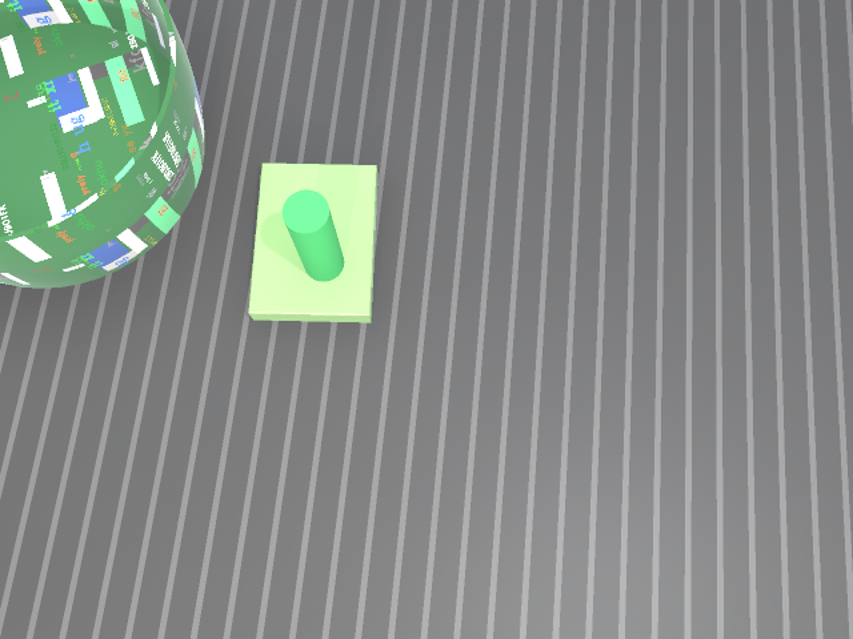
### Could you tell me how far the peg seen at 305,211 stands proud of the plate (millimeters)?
49

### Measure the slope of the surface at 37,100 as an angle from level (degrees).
0

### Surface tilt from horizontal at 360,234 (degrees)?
0

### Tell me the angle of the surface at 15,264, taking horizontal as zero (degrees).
87

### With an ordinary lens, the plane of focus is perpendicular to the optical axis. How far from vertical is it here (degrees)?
74

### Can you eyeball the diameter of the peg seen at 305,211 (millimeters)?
16

